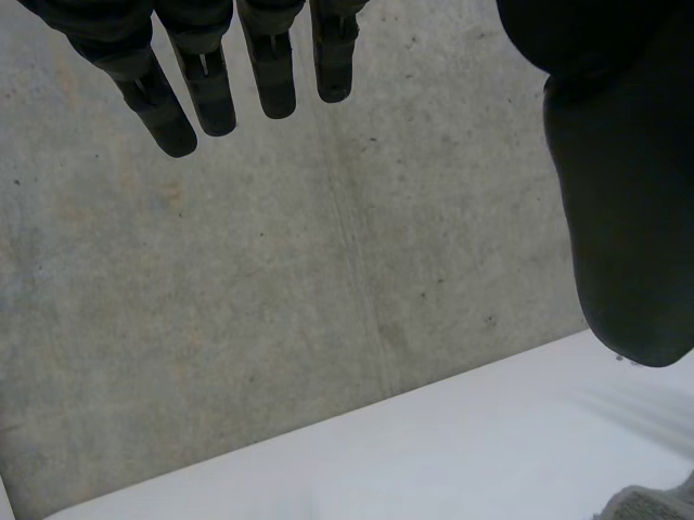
camera to the surface at x=346, y=361 distance pls
Options: 34.5 cm | 70.0 cm | 8.4 cm | 17.0 cm
-> 70.0 cm
Which is the more faraway one, the surface at x=69, y=497 or the surface at x=490, y=96?
Options: the surface at x=69, y=497 | the surface at x=490, y=96
-> the surface at x=490, y=96
Which of the surface at x=499, y=429 and the surface at x=252, y=126 is at the front, depth-wise?
Options: the surface at x=252, y=126 | the surface at x=499, y=429
-> the surface at x=499, y=429
What's the z-distance of the surface at x=8, y=373 from the camera?
Options: 156.4 cm | 59.3 cm | 96.3 cm
-> 59.3 cm
Give the depth of the surface at x=94, y=454 relative to the camera.
Options: 18.5 cm | 33.9 cm | 62.0 cm
-> 62.0 cm
